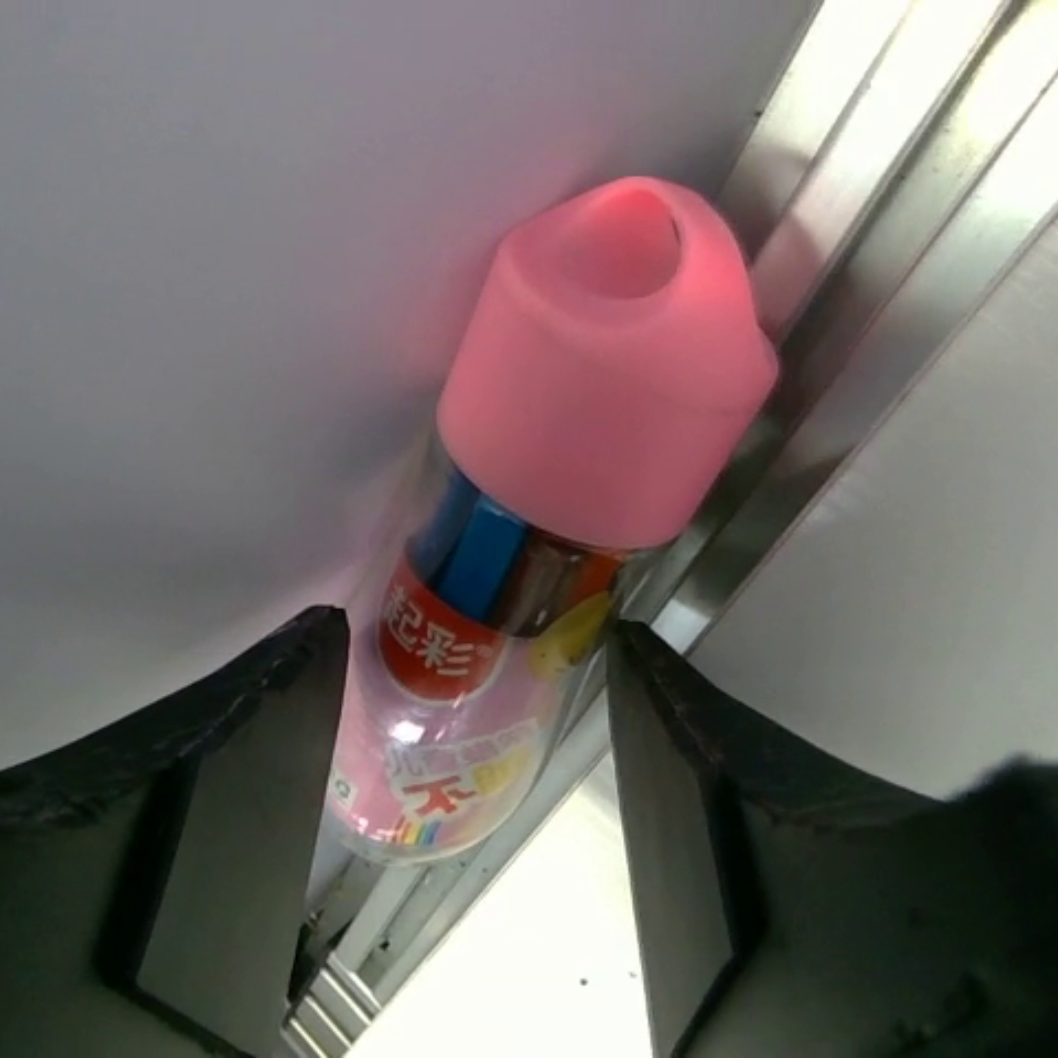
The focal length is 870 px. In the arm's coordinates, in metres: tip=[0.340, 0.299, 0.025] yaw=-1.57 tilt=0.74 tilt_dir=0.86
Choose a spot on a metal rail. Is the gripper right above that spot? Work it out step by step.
Metal rail: pixel (862, 289)
Spot straight below the gripper: (474, 633)
Offset right in the image ≈ 0.050 m
Offset up in the image ≈ 0.060 m
Image right, in the arm's axes = (cos(yaw), sin(yaw)) = (cos(-1.57), sin(-1.57)) = (0.001, -1.000)
Image up, in the arm's axes = (-sin(yaw), cos(yaw)) = (1.000, 0.001)
Move = offset right · image right + offset up · image up = 0.050 · (0.001, -1.000) + 0.060 · (1.000, 0.001) = (0.060, -0.050) m
New position = tip + move = (0.340, 0.299) + (0.060, -0.050) = (0.400, 0.249) m
Length of the move = √(0.060² + (-0.050)²) = 0.078 m
Lined up (within 0.02 m)? 0.078 ≥ 0.02, so no
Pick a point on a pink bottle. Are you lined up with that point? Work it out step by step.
Pink bottle: pixel (521, 574)
Spot straight below the gripper: (474, 633)
Offset right in the image ≈ 0.016 m
Offset up in the image ≈ 0.020 m
Image right, in the arm's axes = (cos(yaw), sin(yaw)) = (cos(-1.57), sin(-1.57)) = (0.001, -1.000)
Image up, in the arm's axes = (-sin(yaw), cos(yaw)) = (1.000, 0.001)
Move = offset right · image right + offset up · image up = 0.016 · (0.001, -1.000) + 0.020 · (1.000, 0.001) = (0.020, -0.016) m
New position = tip + move = (0.340, 0.299) + (0.020, -0.016) = (0.360, 0.283) m
Length of the move = √(0.020² + (-0.016)²) = 0.026 m
Lined up (within 0.02 m)? 0.026 ≥ 0.02, so no
